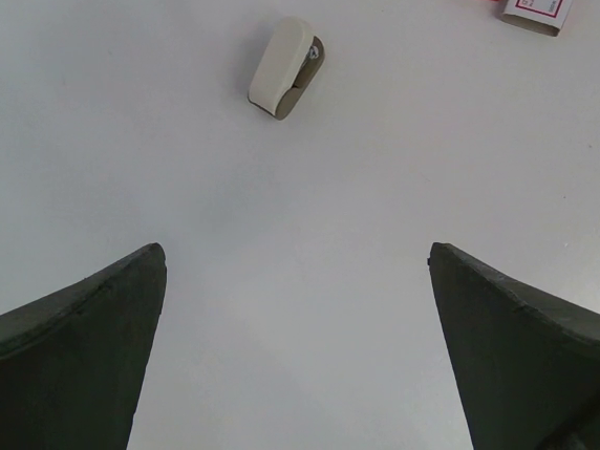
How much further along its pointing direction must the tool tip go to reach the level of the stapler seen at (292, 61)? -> The axial distance from the jaws to the stapler seen at (292, 61) is 0.178m.
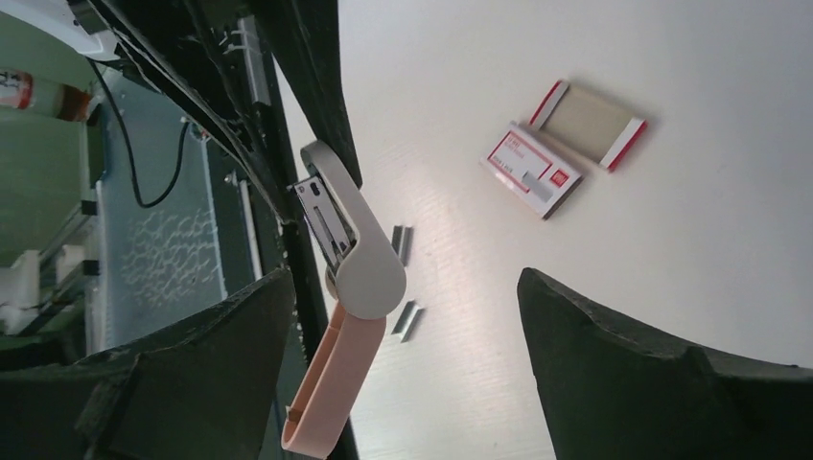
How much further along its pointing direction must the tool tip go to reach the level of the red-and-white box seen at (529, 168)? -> The axial distance from the jaws to the red-and-white box seen at (529, 168) is 0.137m.
